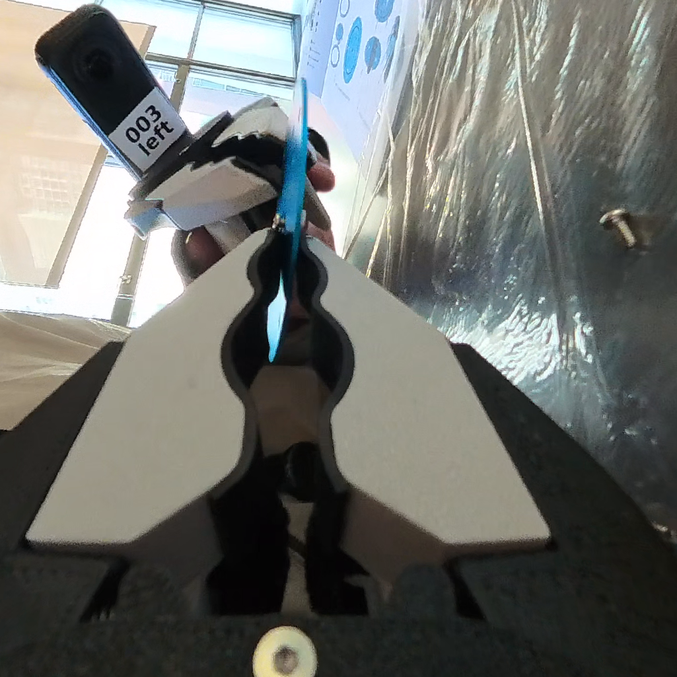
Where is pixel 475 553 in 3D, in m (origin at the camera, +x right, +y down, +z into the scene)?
(0.016, 0.025, 0.067)

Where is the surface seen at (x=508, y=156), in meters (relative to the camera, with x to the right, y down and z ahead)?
(0.044, -0.050, 0.143)

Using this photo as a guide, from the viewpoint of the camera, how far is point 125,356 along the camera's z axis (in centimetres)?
9.0

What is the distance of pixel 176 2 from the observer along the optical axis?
424.8cm

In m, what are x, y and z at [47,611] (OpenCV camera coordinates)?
(-0.032, 0.029, 0.057)

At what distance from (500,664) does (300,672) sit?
0.019 meters

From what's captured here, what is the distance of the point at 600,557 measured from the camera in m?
0.067

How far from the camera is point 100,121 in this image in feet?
0.868

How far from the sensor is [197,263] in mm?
259

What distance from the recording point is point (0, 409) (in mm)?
295

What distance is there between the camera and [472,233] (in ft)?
0.522

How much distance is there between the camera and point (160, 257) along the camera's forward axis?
2466 millimetres

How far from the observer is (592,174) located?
11.1 cm
